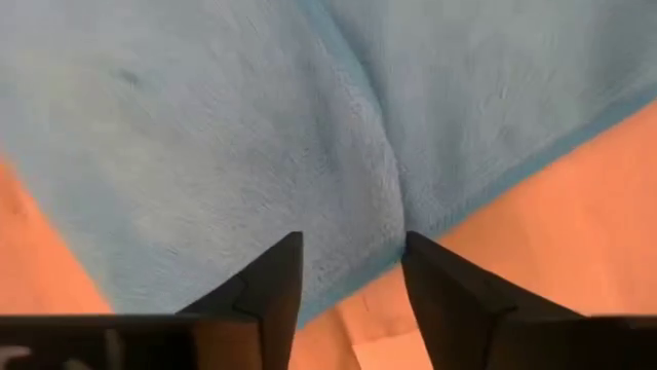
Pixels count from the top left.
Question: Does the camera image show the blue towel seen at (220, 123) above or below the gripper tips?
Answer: above

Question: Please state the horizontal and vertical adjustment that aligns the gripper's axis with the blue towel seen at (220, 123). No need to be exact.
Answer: 5 cm left, 3 cm up

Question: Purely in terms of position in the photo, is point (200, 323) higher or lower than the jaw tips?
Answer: lower

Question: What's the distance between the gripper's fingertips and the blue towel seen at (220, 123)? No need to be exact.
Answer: 7 cm

